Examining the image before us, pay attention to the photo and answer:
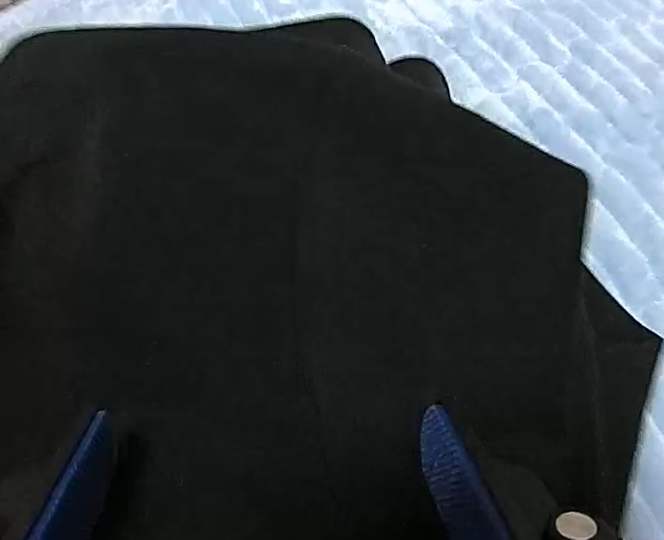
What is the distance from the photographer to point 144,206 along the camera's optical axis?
0.141 m

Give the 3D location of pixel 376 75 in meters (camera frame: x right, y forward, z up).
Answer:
(0.014, 0.163, 0.057)

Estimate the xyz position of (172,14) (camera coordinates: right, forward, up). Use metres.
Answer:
(-0.115, 0.385, 0.190)

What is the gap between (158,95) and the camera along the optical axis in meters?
0.162

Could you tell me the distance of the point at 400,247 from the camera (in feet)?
0.453

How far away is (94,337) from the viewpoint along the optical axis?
12.6 centimetres

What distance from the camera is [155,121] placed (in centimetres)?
15.6

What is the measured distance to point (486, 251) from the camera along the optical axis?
5.52 inches

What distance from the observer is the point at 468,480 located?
0.280 ft

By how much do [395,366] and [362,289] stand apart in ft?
0.065

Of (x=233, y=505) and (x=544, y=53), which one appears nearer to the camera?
(x=233, y=505)

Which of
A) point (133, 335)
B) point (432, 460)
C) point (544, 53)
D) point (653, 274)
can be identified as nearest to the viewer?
point (432, 460)

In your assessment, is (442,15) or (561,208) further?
(442,15)

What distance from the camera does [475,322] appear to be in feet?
0.431

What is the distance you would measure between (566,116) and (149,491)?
0.729 ft

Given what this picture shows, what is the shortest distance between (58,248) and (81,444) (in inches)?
2.65

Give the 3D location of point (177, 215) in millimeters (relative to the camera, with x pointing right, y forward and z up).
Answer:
(-38, 140, 14)

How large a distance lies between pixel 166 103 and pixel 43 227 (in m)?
0.051

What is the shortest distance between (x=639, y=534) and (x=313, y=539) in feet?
0.361

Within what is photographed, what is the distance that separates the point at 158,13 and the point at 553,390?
397 millimetres

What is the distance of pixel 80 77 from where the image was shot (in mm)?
172

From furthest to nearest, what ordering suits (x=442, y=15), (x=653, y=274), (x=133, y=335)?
(x=442, y=15), (x=653, y=274), (x=133, y=335)

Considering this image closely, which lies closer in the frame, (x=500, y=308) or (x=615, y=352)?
(x=500, y=308)
